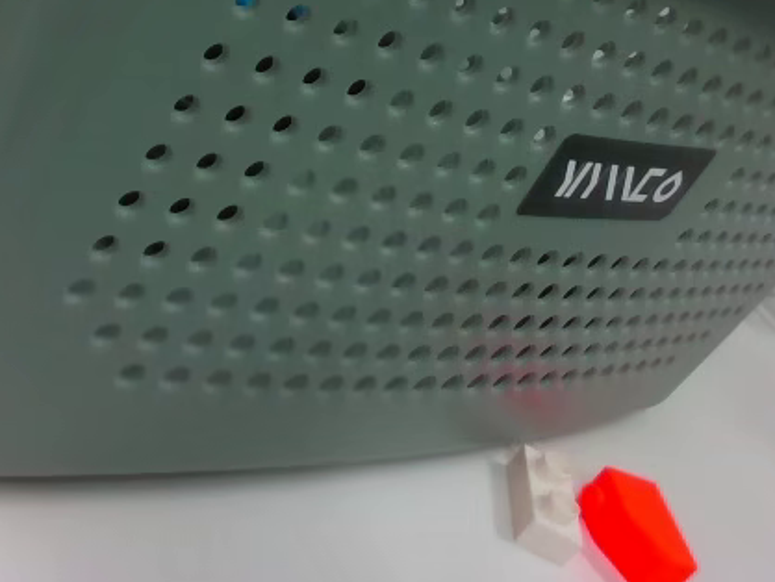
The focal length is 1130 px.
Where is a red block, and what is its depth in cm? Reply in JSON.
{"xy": [635, 527], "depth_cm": 31.6}
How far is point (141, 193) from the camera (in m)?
0.19
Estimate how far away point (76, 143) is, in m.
0.17
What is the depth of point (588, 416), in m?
0.35
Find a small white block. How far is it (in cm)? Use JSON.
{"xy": [542, 506], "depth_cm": 30.7}
